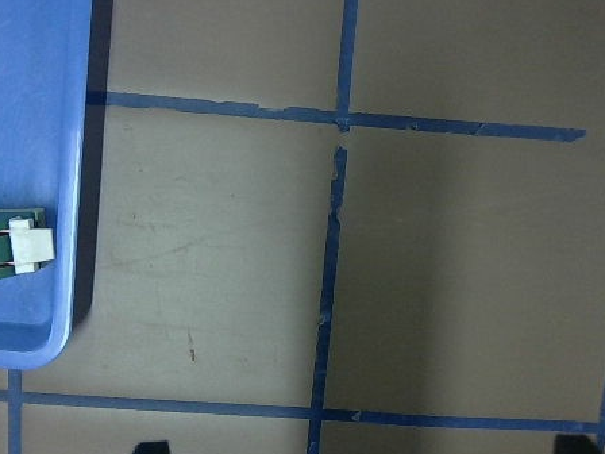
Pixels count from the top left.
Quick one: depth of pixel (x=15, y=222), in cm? Its depth is about 43.3 cm.
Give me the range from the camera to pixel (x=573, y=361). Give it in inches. Looks like 20.0 in.
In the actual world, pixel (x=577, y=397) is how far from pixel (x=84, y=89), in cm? I get 45.1 cm.
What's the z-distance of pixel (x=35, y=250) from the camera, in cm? 43.8 cm.
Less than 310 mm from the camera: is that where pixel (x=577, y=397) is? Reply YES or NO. NO
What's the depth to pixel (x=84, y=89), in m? Estimated at 0.428 m.
